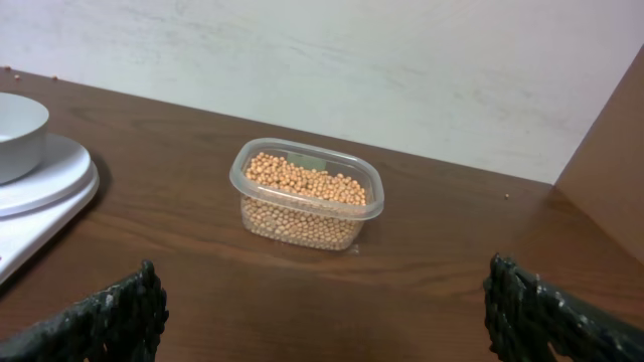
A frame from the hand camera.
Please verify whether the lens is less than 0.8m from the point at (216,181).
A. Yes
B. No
A
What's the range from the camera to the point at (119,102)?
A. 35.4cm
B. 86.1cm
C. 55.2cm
C
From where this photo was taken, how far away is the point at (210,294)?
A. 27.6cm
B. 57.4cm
A
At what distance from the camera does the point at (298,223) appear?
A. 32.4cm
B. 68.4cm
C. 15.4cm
A
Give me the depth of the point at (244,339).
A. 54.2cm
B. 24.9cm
B
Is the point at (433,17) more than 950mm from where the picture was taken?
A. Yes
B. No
B
